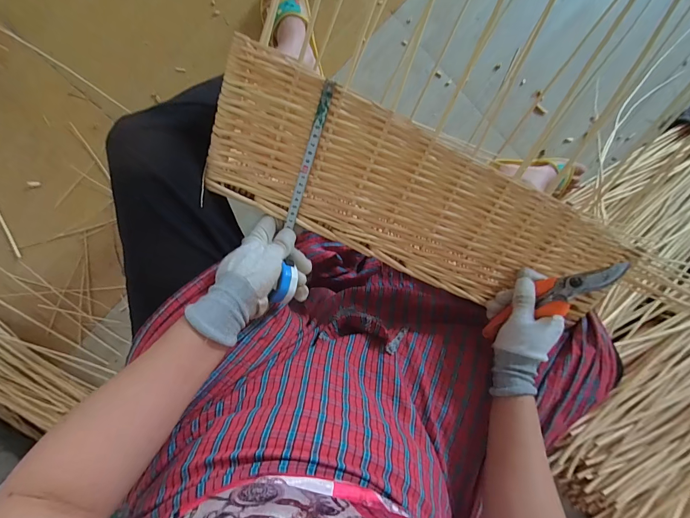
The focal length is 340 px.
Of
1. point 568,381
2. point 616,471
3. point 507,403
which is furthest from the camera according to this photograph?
point 616,471

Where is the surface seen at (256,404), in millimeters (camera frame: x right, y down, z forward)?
(-97, 160, 371)

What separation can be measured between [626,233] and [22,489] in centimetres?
105.3

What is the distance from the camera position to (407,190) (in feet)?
1.393

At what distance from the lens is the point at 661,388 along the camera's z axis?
68.7 centimetres

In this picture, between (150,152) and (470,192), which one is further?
(470,192)

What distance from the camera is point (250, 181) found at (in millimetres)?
420

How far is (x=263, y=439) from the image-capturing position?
0.332 m

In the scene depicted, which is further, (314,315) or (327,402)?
(314,315)

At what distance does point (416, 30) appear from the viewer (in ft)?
2.443

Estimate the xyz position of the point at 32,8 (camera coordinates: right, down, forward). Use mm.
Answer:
(-608, -487, 653)

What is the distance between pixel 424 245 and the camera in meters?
0.455

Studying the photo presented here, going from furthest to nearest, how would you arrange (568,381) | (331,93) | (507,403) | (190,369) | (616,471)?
(616,471) → (568,381) → (507,403) → (331,93) → (190,369)

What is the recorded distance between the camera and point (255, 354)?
1.348 ft

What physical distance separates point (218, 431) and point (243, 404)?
0.036 meters

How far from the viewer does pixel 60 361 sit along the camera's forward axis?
69.1 centimetres

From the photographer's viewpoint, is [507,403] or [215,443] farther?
[507,403]

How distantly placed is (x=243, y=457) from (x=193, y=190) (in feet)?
0.952

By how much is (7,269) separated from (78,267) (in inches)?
4.84

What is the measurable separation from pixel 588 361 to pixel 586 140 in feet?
1.874

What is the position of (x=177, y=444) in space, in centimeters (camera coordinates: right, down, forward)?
(-17.9, 19.8, 35.9)

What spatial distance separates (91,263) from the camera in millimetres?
708

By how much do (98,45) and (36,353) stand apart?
2.084 feet
